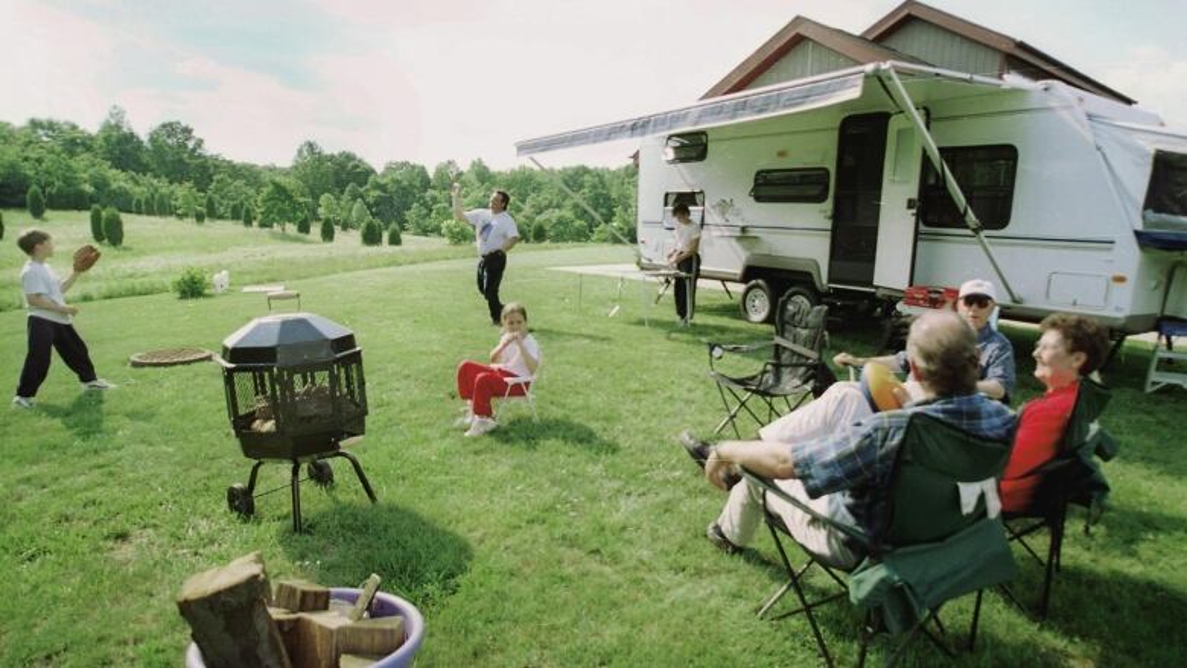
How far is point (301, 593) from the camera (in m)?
2.201
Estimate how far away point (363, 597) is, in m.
2.145
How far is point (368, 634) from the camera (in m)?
2.031
